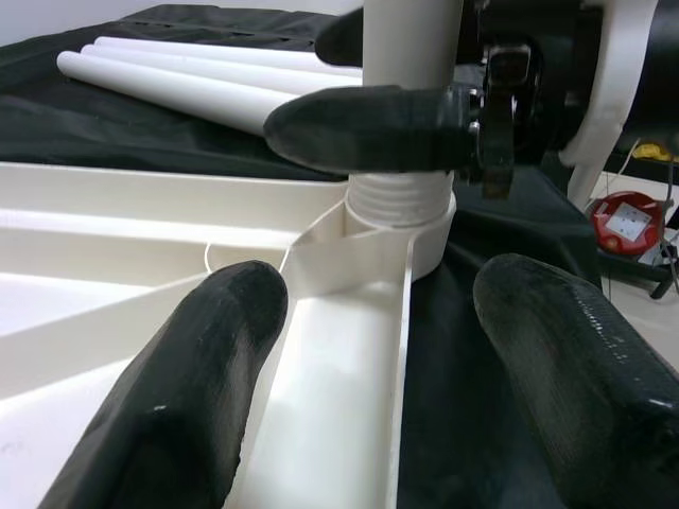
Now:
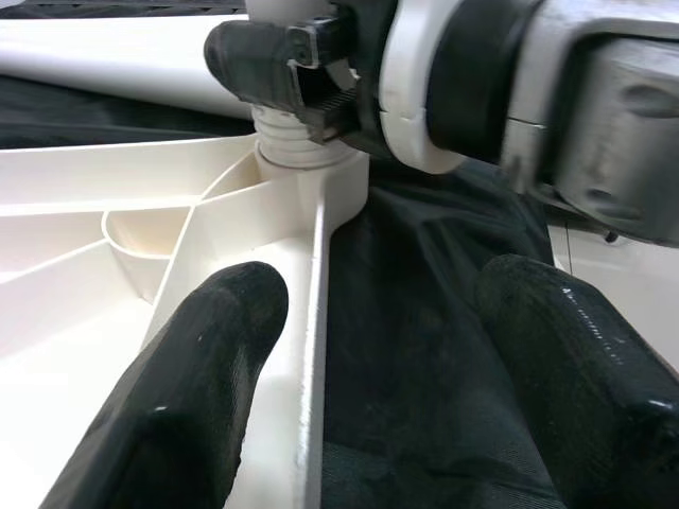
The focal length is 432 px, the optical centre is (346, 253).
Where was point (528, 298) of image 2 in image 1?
on the gripper
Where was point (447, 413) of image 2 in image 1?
[493, 468]
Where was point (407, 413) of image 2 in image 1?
[456, 463]
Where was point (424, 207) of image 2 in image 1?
[483, 261]
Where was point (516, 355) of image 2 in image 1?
on the gripper
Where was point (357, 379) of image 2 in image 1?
[411, 423]
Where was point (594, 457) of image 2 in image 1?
on the gripper
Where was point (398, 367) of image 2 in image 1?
[450, 417]
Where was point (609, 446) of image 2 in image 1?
on the gripper
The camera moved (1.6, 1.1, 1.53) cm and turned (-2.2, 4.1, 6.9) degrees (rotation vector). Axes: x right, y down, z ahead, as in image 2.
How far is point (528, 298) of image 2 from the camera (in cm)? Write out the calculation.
In image 1: it moves with the camera, so can't triangulate
Depth by eye ≈ 7.7 cm
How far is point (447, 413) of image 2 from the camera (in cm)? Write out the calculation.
In image 1: (493, 468)
Lens distortion: small
With the camera's turn undone = (493, 468) rotated by (2.2, -4.1, -6.9) degrees = (480, 427)
Shift in x = 480 - 447 = 33 px
Pixels from centre = 480 - 346 = 134 px
Depth = (focal length · move right - pixels from centre · move ahead) / shift = (432 · 1.6 - 134 · 1.53) / 33 = (691.2 - 205.02) / 33 = 486.18 / 33 = 14.7 cm
